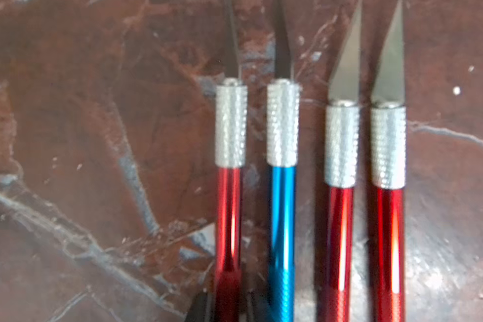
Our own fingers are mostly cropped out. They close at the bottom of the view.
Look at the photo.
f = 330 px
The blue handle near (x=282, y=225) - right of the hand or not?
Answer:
Yes.
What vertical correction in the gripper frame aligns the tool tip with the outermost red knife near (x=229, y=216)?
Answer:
The gripper should go 2.6 cm up.
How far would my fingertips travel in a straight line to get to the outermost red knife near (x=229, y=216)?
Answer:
About 2.7 cm straight-line.
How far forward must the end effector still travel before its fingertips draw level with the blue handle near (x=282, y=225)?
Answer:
Approximately 0.6 cm.
